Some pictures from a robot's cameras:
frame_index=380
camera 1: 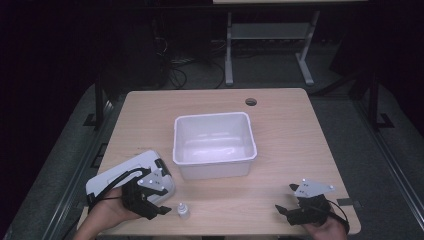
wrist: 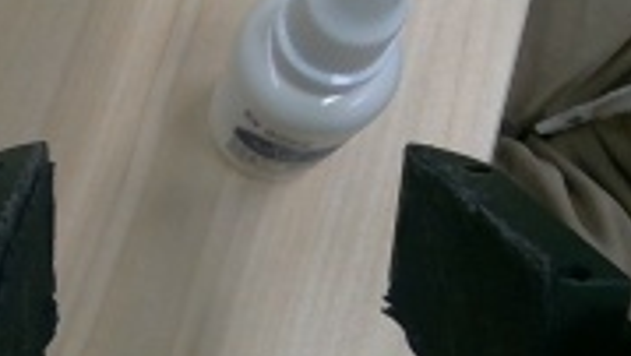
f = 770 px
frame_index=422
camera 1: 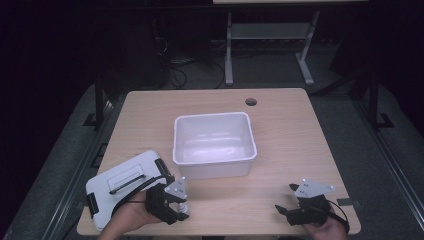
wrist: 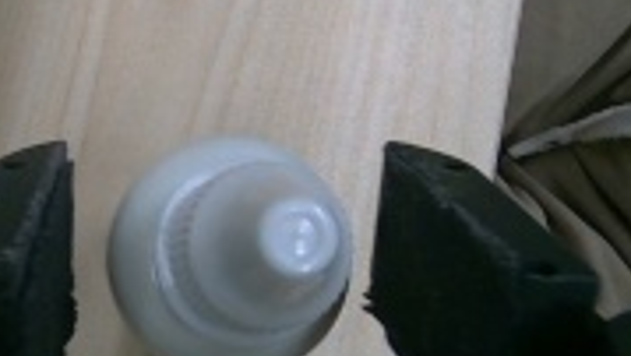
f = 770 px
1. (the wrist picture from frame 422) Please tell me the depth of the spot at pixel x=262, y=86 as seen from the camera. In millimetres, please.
152 millimetres
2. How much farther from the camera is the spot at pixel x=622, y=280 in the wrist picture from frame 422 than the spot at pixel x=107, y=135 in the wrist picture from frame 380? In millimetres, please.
105 millimetres
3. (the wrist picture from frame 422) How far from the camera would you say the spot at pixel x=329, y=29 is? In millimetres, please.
157 millimetres
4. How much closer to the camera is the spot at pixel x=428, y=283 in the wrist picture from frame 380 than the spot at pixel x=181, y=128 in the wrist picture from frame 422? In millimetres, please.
48 millimetres
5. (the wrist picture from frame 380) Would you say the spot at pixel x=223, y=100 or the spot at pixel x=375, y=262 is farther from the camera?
the spot at pixel x=375, y=262
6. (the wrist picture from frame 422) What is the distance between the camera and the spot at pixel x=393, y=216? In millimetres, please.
102 millimetres
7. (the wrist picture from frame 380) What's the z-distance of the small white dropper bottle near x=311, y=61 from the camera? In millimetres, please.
126 millimetres
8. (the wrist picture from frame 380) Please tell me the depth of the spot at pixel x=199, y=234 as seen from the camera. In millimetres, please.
180 millimetres
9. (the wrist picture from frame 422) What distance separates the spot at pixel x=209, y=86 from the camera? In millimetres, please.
149 millimetres
